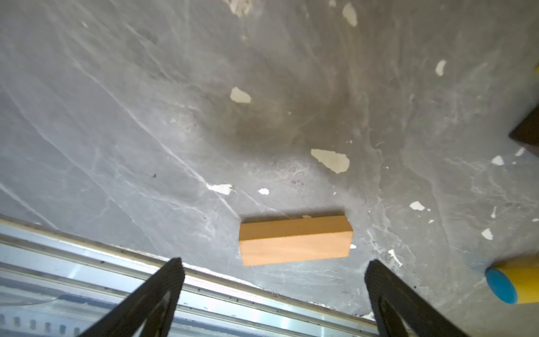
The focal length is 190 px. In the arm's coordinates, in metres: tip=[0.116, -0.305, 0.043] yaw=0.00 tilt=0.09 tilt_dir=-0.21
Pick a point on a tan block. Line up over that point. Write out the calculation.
Tan block: pixel (294, 240)
Going straight down, the gripper lands at: (265, 212)
Gap right in the image ≈ 0.017 m
Gap up in the image ≈ -0.009 m
Image right, in the arm's axes = (cos(yaw), sin(yaw)) = (cos(0.00), sin(0.00)) = (1.000, 0.000)
Image up, in the arm's axes = (-sin(yaw), cos(yaw)) = (0.000, 1.000)
Move = gap right * image right + gap up * image up = 0.017 * (1.000, 0.000) + (-0.009) * (0.000, 1.000) = (0.017, -0.009) m
New position = tip + move = (0.116, -0.305) + (0.017, -0.009) = (0.133, -0.314) m
Length of the move = sqrt(0.017^2 + (-0.009)^2) = 0.019 m
Lined up before moving (within 0.02 m)? 0.019 < 0.02, so yes
